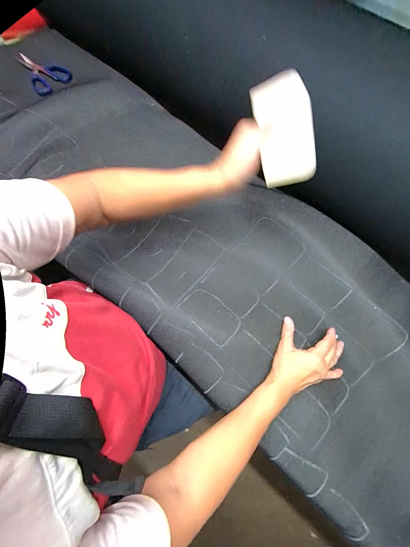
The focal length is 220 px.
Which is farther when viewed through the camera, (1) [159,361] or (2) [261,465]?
(2) [261,465]

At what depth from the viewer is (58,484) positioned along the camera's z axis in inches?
6.95

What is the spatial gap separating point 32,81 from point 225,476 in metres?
0.97

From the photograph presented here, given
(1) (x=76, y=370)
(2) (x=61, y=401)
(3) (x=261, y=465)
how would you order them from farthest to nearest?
1. (3) (x=261, y=465)
2. (1) (x=76, y=370)
3. (2) (x=61, y=401)

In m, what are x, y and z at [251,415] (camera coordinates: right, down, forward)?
(0.068, 0.209, 0.327)

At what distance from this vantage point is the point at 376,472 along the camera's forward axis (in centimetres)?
34.8

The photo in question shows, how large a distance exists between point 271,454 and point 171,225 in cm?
45.2

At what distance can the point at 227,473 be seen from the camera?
287 mm

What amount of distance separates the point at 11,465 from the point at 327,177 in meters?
0.57

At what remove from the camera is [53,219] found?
0.26 metres

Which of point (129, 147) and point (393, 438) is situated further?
point (129, 147)

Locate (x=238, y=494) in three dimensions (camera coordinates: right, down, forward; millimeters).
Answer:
(146, 955, 956)

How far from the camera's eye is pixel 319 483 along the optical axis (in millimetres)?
341

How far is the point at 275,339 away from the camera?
396 mm

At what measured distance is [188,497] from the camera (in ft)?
0.88

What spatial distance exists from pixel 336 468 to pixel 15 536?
40.9 cm

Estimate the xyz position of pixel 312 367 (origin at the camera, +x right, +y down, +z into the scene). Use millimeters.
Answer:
(166, 145, 340)

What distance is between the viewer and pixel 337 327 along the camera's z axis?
408mm

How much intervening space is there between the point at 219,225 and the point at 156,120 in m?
0.36

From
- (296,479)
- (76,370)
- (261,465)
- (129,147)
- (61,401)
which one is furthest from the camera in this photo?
(261,465)

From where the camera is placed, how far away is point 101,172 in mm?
329

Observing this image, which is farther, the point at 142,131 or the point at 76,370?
the point at 142,131

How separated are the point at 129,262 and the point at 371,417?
20.12 inches
